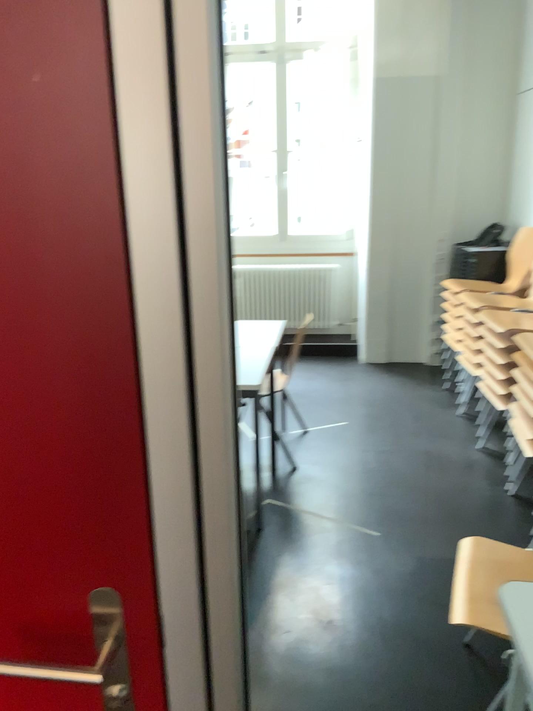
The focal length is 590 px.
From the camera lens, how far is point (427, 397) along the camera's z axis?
229 cm

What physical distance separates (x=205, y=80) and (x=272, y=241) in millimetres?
1087

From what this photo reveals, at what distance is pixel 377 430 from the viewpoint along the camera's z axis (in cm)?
231

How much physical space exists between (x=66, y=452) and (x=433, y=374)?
71.9 inches

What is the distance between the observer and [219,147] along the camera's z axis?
21.3 inches

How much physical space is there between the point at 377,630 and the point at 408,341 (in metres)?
1.07

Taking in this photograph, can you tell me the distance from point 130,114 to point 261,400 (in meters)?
1.04

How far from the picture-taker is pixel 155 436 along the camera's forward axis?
65cm

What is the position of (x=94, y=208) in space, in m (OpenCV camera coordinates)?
(-0.17, -0.14, 0.58)

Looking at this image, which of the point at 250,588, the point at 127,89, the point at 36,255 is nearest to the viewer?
the point at 127,89

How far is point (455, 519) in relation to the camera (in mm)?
2617

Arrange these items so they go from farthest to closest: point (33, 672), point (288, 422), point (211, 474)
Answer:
point (288, 422) > point (33, 672) > point (211, 474)

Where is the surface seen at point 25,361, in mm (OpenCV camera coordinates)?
(-259, 14, 639)

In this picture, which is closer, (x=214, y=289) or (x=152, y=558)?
(x=214, y=289)

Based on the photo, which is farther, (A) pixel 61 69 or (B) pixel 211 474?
(B) pixel 211 474

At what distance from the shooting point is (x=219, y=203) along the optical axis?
0.56 m

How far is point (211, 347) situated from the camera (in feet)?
2.01

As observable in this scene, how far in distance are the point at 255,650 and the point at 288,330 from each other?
1.23 metres

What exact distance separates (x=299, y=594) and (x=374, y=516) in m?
0.59

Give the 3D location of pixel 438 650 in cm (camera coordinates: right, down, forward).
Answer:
(60, 105, 206)

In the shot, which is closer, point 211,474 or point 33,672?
point 211,474

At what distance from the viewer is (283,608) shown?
2.28 m

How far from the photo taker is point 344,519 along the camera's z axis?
8.99 ft
